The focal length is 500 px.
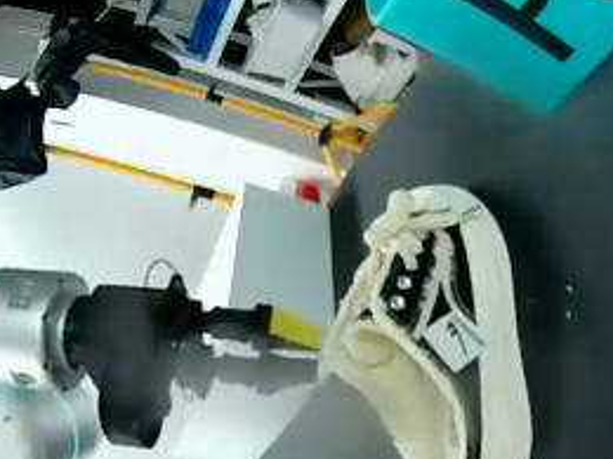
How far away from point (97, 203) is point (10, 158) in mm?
598

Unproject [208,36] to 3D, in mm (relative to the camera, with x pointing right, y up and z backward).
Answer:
(-512, 971, -2339)

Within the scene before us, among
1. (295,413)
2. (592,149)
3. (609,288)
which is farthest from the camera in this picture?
(295,413)

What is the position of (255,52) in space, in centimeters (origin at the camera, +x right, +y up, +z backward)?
(-26.8, 86.3, -232.3)

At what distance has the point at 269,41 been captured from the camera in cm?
226.6

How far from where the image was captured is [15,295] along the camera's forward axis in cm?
33.4

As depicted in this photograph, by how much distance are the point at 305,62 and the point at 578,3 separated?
87.33 inches

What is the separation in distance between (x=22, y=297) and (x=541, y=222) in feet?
1.263

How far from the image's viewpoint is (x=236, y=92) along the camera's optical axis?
244.9cm

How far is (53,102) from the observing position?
195.6 cm

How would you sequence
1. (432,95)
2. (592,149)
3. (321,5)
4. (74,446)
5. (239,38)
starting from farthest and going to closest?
(239,38), (321,5), (432,95), (74,446), (592,149)

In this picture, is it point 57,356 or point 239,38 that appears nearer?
point 57,356

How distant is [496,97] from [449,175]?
9.0 cm

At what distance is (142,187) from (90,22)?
80.7cm

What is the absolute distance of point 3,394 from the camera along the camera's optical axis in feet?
1.112

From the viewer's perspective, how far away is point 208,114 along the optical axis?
2367 mm

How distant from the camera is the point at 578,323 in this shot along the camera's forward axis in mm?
263

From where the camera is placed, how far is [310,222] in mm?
741

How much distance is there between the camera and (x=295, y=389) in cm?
61.3

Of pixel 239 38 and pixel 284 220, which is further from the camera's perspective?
pixel 239 38

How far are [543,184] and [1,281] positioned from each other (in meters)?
0.423

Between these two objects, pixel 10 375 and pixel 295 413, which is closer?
pixel 10 375

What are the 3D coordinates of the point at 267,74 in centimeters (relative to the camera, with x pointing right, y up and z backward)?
(-21.5, 78.9, -244.4)
